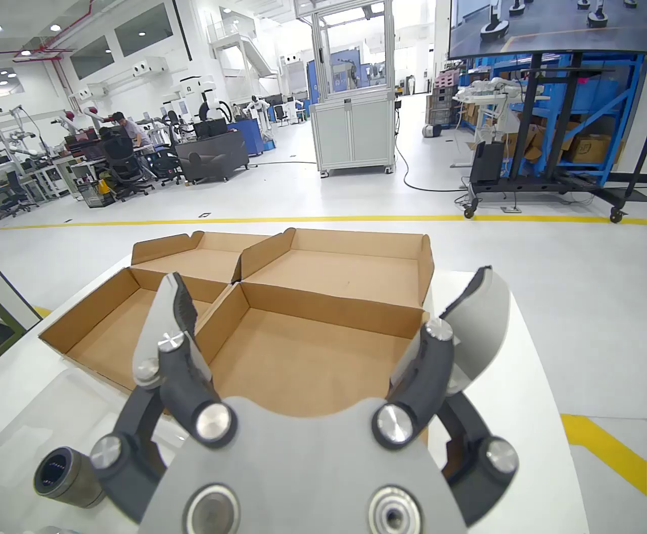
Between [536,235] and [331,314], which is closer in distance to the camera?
[331,314]

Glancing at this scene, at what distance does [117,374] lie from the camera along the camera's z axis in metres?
0.398

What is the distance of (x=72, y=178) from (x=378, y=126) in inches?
194.23

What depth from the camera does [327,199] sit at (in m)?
2.313

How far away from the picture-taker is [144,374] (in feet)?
0.258

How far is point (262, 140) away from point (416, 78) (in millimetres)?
3797

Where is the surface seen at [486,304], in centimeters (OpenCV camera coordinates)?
(6.2, 1.7, 8.3)

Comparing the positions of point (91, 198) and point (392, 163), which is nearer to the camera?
point (392, 163)

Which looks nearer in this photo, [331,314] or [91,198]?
[331,314]

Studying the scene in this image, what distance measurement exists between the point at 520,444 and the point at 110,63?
842.9 cm

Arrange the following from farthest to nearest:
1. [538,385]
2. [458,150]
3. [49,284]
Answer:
[458,150] → [49,284] → [538,385]

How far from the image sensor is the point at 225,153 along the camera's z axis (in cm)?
323.8

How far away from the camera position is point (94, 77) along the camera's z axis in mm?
5257

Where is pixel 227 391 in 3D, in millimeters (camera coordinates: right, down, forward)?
(-126, 197, 350)

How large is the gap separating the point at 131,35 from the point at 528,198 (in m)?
7.788

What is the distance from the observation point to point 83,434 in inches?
12.52

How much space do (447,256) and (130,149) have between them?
4754 millimetres

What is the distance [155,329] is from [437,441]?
12.94 inches

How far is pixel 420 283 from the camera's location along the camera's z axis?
388 millimetres

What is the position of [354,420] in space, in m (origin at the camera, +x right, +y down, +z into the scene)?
(0.010, 0.041, 0.058)

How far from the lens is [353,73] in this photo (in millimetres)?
2383

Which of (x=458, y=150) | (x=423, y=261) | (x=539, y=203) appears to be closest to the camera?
(x=423, y=261)

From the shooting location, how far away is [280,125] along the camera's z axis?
5.372 meters
